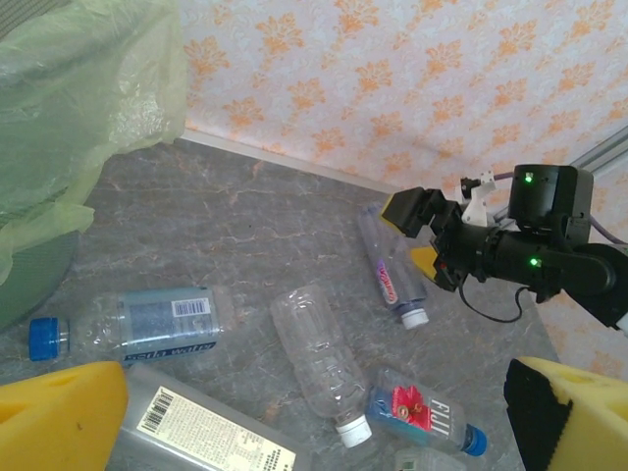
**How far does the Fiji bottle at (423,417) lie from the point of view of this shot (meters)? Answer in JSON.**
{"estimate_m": 0.405}

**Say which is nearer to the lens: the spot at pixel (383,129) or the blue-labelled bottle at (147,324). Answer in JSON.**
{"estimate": "blue-labelled bottle at (147,324)"}

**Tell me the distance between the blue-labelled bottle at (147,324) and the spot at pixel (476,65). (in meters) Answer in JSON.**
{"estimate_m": 0.525}

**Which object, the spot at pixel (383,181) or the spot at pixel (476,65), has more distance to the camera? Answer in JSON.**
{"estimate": "spot at pixel (383,181)"}

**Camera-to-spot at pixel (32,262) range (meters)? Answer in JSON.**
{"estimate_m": 0.265}

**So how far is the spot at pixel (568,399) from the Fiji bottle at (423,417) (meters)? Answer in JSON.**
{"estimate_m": 0.379}

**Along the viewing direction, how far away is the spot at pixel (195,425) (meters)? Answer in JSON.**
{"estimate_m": 0.293}

